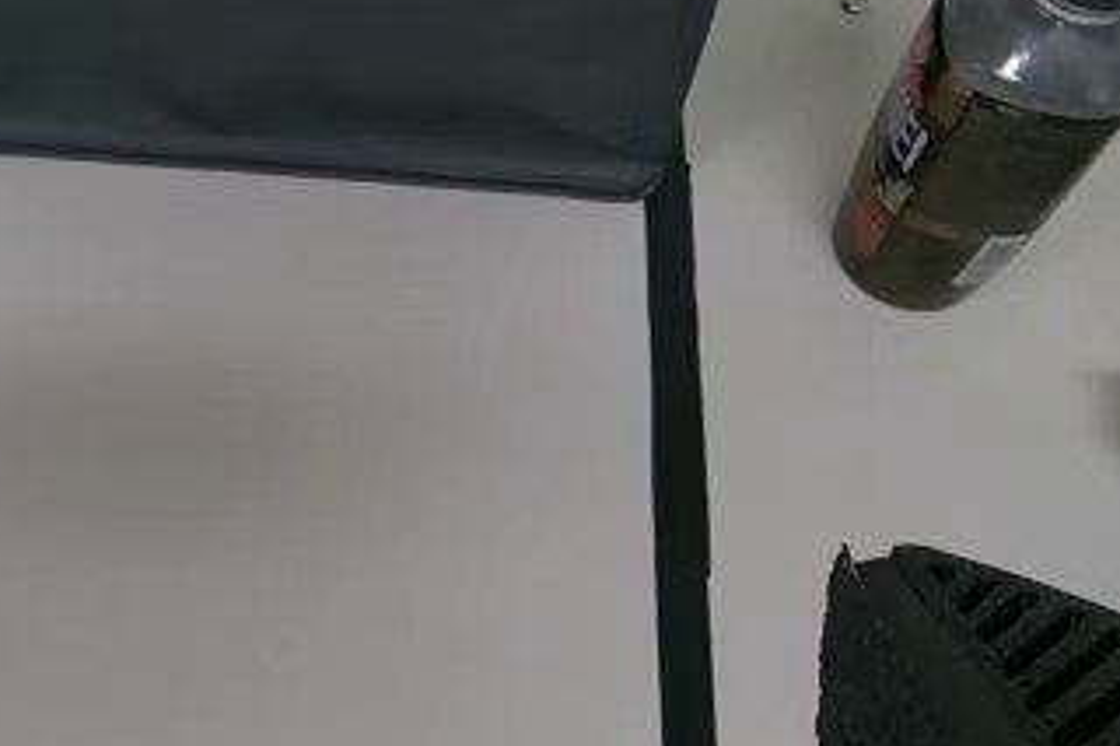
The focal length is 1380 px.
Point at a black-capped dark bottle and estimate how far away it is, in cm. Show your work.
Position in the image: (1020, 82)
Opposite edges: (914, 38), (1106, 140)
Apparent span = √((1106 − 914)² + (140 − 38)²) = 217 px
True span ≈ 6.8 cm
Depth = focal length × true span / apparent span = 1380 × 6.8 / 217 = 43.2 cm
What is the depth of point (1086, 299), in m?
0.537
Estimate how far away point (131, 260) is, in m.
0.511
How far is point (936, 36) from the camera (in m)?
0.436
